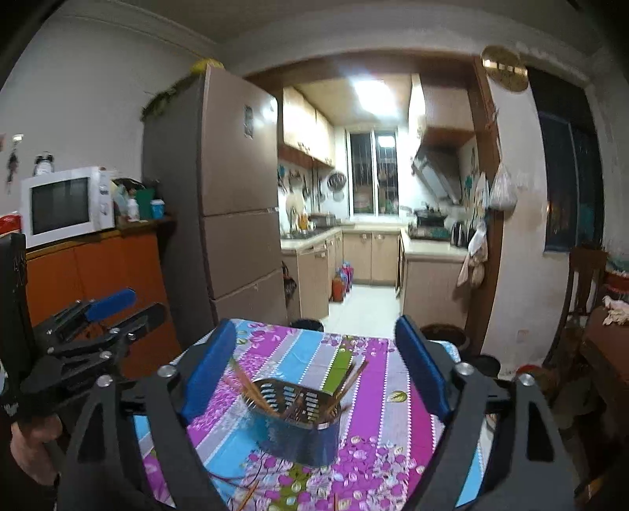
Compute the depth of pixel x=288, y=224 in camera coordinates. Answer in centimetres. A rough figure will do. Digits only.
285
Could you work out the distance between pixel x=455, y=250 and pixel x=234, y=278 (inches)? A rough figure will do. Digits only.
59
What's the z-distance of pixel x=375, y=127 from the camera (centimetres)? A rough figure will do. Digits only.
314
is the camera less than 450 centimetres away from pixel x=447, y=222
Yes
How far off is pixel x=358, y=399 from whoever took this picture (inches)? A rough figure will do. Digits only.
18
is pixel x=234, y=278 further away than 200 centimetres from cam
No
